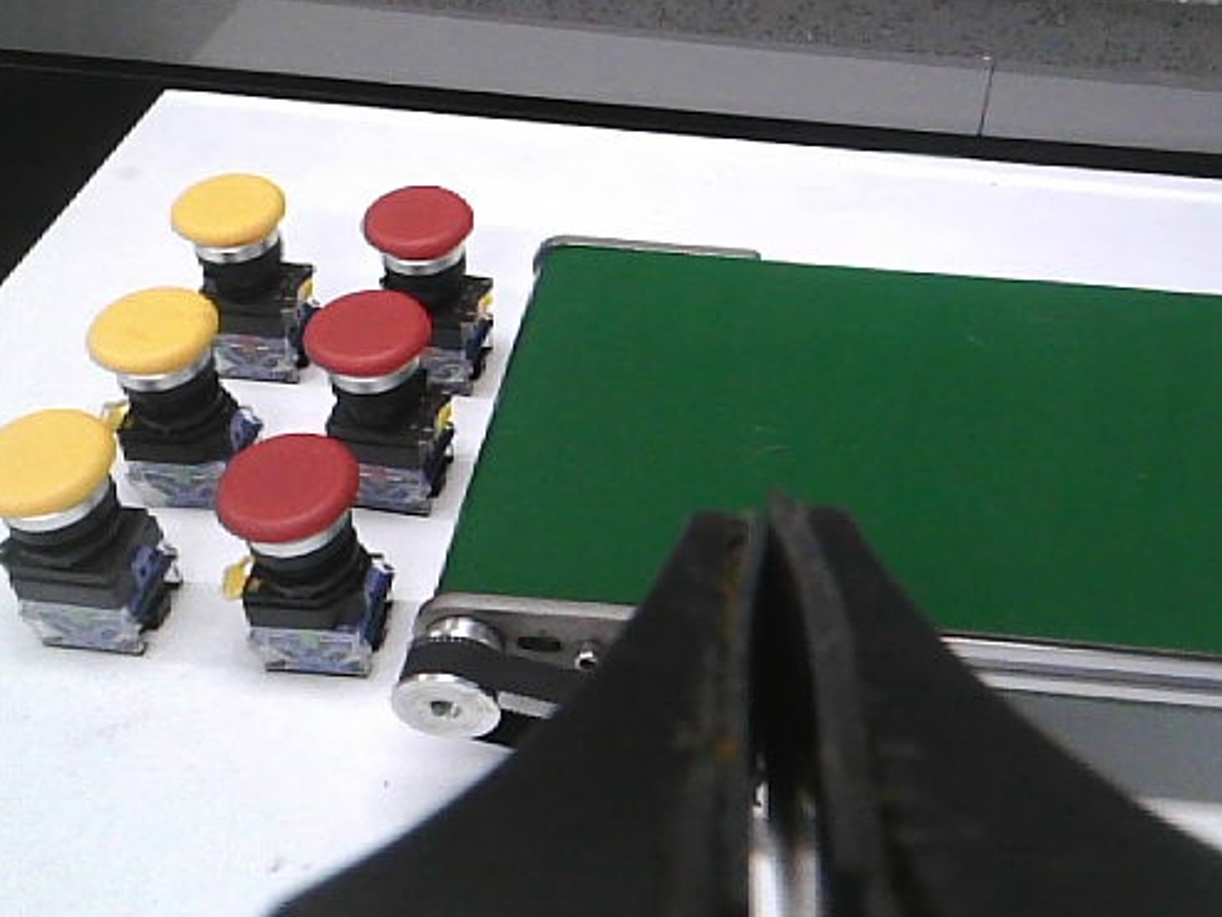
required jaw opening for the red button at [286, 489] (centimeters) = 3.7
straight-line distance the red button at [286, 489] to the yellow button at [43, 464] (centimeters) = 6.7
